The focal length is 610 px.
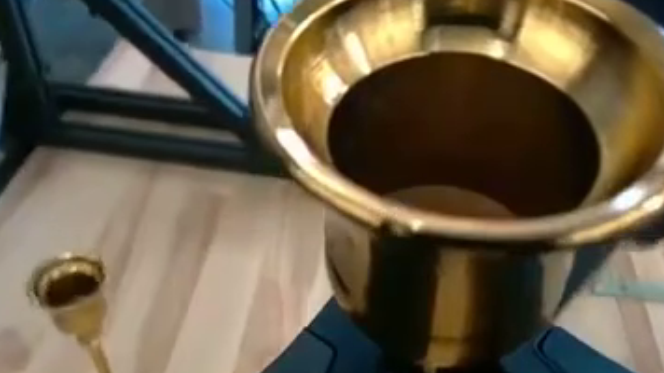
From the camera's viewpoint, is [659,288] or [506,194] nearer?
[506,194]

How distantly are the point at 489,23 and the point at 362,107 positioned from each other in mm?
19

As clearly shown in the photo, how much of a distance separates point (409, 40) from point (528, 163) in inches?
0.90

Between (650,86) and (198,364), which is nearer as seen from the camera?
(650,86)

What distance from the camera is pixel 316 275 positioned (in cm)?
47.8

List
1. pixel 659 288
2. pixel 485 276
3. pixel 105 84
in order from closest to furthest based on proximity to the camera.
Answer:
pixel 485 276
pixel 659 288
pixel 105 84

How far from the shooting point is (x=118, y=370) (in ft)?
1.352

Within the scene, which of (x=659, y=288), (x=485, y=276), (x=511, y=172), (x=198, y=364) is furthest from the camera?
(x=659, y=288)

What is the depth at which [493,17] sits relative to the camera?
0.076 m

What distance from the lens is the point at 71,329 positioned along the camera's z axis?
0.274m

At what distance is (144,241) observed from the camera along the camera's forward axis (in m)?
0.493

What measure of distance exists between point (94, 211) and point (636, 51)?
502 millimetres

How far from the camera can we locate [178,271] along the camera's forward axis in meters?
0.473

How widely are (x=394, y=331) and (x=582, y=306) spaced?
0.450 meters

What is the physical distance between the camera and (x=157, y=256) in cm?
48.3

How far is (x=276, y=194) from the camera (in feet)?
1.761

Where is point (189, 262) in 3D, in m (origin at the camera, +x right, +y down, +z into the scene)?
(-0.110, 0.059, 0.480)

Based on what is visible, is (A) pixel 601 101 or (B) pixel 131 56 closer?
(A) pixel 601 101

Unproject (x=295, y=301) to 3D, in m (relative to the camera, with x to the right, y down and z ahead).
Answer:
(-0.027, 0.086, 0.458)

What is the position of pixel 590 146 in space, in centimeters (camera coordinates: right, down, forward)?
(3.1, -0.5, 7.2)

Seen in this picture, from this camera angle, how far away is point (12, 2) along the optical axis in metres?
0.469

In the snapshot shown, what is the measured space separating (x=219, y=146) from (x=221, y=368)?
0.694 feet
